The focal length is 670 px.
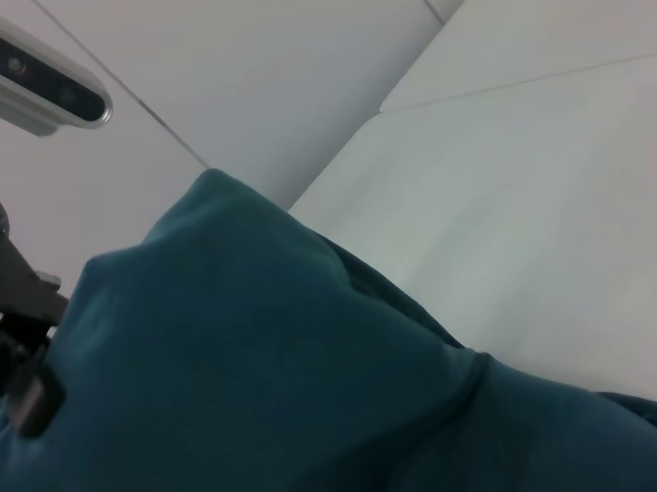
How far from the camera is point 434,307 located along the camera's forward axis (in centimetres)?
51.0

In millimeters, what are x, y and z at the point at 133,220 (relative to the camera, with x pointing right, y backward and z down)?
(-252, -881, -32)

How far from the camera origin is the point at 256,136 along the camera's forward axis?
94.0 cm

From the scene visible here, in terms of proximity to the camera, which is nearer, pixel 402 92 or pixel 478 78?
pixel 478 78

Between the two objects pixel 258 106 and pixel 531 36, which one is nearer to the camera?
pixel 531 36

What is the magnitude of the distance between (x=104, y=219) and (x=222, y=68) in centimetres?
25.1

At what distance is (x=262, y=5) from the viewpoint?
35.84 inches

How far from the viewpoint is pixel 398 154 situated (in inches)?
30.81

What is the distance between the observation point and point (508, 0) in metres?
0.874

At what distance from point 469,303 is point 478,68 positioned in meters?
0.398

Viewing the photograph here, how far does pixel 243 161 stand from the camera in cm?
93.7

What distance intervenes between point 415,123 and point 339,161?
0.475 feet

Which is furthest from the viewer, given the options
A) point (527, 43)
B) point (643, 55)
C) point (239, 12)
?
point (239, 12)

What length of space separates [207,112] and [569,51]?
471 millimetres

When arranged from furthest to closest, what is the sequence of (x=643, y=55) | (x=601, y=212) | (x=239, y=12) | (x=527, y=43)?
(x=239, y=12)
(x=527, y=43)
(x=643, y=55)
(x=601, y=212)

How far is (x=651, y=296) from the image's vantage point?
14.40 inches

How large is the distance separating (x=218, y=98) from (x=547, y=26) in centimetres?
42.5

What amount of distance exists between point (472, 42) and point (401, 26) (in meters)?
0.169

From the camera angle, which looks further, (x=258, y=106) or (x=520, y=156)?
(x=258, y=106)

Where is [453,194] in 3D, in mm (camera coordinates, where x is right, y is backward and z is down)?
(115, -617, -48)

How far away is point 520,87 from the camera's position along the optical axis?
26.38 inches

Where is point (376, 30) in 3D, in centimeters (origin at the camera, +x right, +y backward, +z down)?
(7.1, -98.5, -31.4)

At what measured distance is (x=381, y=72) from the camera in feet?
3.288
